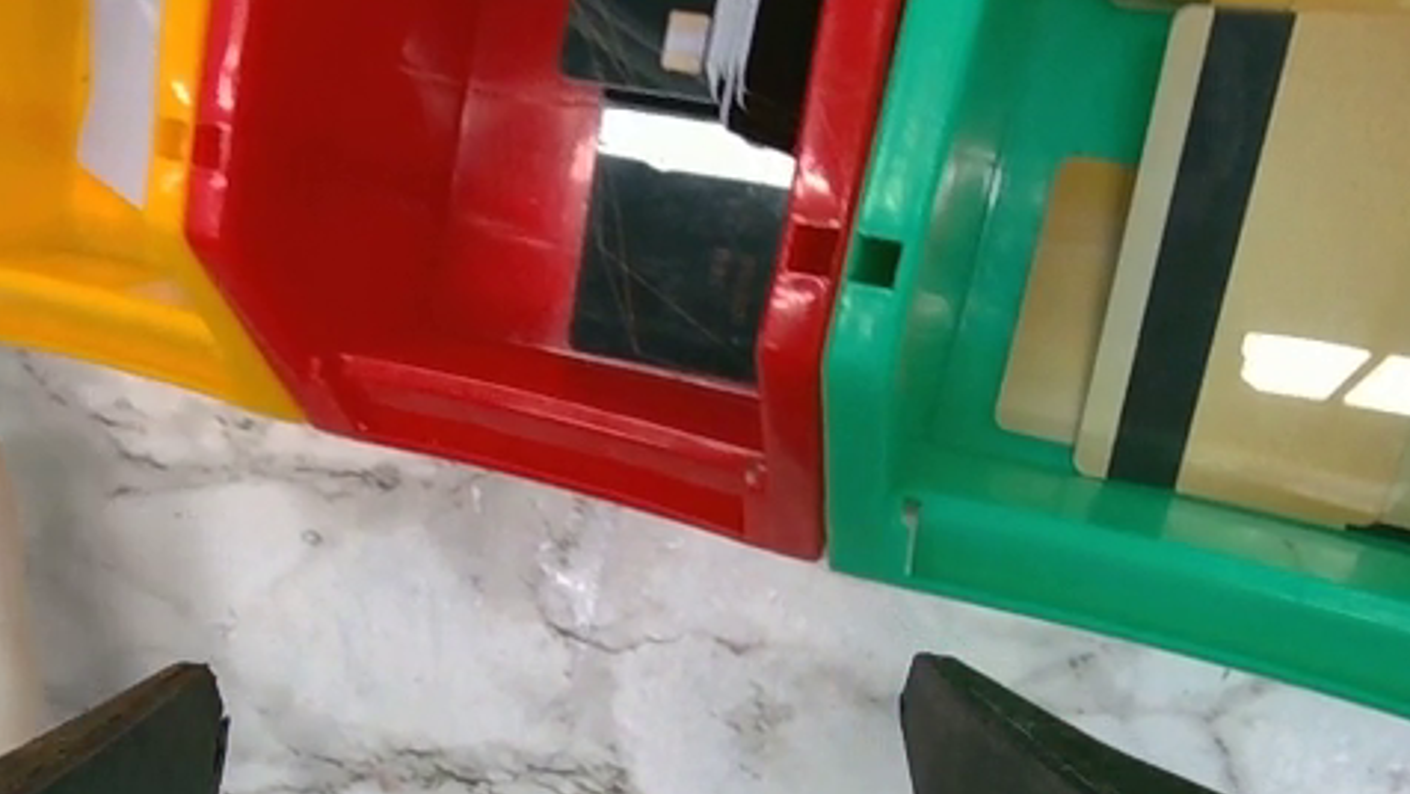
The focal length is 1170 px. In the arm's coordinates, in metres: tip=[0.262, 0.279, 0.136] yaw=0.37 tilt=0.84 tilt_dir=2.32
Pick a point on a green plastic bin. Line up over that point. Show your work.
Green plastic bin: at (976, 508)
Spot straight below the gripper: (790, 559)
Offset right in the image ≈ 0.044 m
Offset up in the image ≈ 0.016 m
Image right, in the arm's axes = (cos(yaw), sin(yaw)) = (cos(0.37), sin(0.37)) = (0.932, 0.362)
Image up, in the arm's axes = (-sin(yaw), cos(yaw)) = (-0.362, 0.932)
Move = offset right · image right + offset up · image up = 0.044 · (0.932, 0.362) + 0.016 · (-0.362, 0.932) = (0.035, 0.031) m
New position = tip + move = (0.262, 0.279) + (0.035, 0.031) = (0.297, 0.310) m
Distance to move = √(0.035² + 0.031²) = 0.047 m
Lined up before the move (within 0.02 m)? 0.047 ≥ 0.02, so no
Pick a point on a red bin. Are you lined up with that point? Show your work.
Red bin: at (392, 152)
Spot straight below the gripper: (790, 559)
Offset right in the image ≈ -0.080 m
Offset up in the image ≈ 0.090 m
Image right, in the arm's axes = (cos(yaw), sin(yaw)) = (cos(0.37), sin(0.37)) = (0.932, 0.362)
Image up, in the arm's axes = (-sin(yaw), cos(yaw)) = (-0.362, 0.932)
Move = offset right · image right + offset up · image up = -0.080 · (0.932, 0.362) + 0.090 · (-0.362, 0.932) = (-0.107, 0.055) m
New position = tip + move = (0.262, 0.279) + (-0.107, 0.055) = (0.155, 0.334) m
Distance to move = √((-0.107)² + 0.055²) = 0.120 m
Lined up (within 0.02 m)? 0.120 ≥ 0.02, so no
